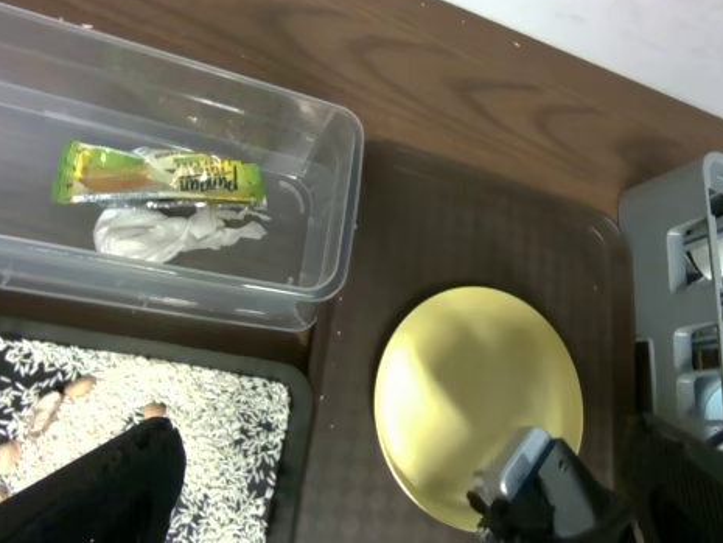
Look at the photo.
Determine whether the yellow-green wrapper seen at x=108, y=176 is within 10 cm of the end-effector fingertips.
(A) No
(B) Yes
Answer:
(A) No
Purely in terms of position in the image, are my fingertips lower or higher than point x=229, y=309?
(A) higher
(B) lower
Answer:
(B) lower
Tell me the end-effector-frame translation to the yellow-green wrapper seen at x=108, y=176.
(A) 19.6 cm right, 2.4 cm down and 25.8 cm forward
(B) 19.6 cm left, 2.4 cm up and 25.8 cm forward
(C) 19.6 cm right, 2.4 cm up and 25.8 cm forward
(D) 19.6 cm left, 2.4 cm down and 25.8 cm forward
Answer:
(D) 19.6 cm left, 2.4 cm down and 25.8 cm forward
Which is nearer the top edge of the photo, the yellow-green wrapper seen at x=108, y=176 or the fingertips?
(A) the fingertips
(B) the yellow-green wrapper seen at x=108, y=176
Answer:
(B) the yellow-green wrapper seen at x=108, y=176
